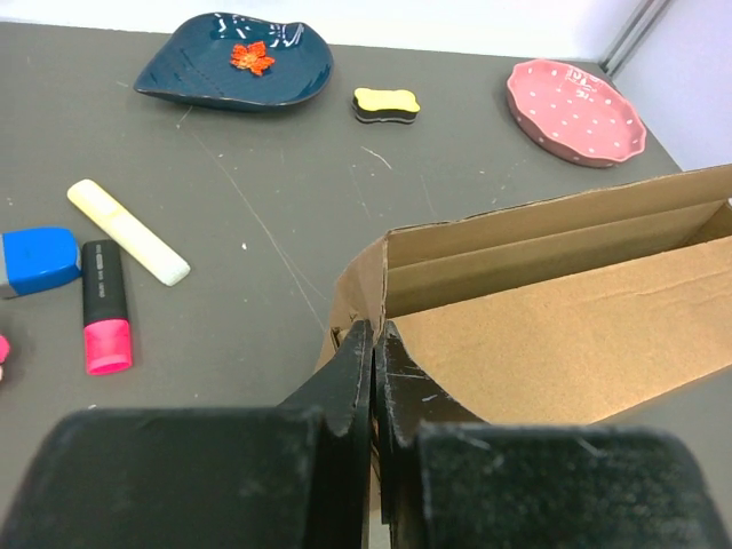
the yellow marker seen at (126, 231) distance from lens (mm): 344
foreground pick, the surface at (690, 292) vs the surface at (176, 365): surface at (690, 292)
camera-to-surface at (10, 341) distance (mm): 296
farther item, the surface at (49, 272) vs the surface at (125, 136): surface at (125, 136)
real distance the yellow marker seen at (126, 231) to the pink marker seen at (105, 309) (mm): 69
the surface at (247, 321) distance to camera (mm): 343
